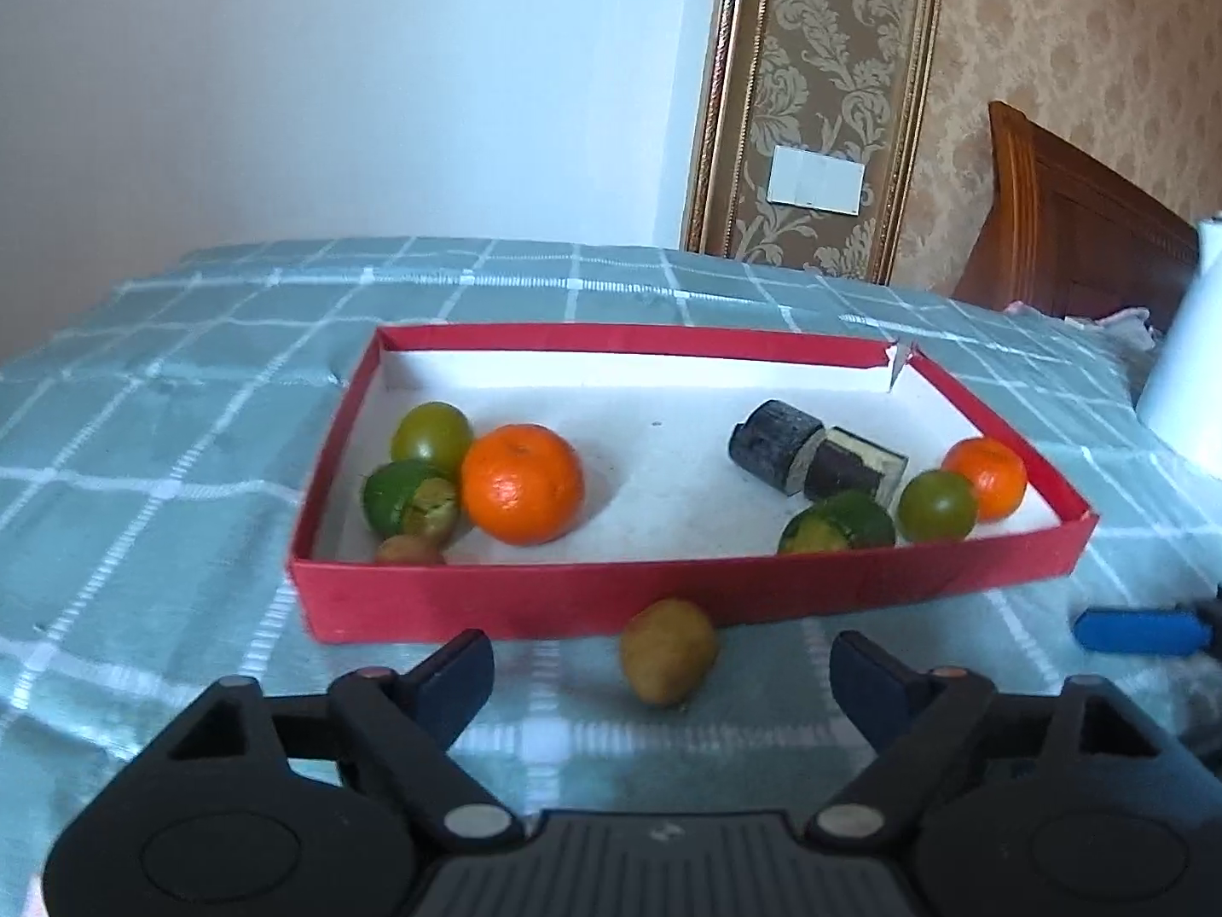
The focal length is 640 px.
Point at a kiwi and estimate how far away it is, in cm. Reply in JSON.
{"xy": [670, 651], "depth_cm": 16.5}
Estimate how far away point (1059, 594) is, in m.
0.241
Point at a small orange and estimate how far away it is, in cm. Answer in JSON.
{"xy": [986, 478], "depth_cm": 26.3}
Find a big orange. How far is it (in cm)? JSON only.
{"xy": [523, 483], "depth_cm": 20.4}
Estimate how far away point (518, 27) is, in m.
0.682
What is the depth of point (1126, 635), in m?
0.195
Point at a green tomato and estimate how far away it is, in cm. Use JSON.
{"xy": [936, 506], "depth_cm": 24.2}
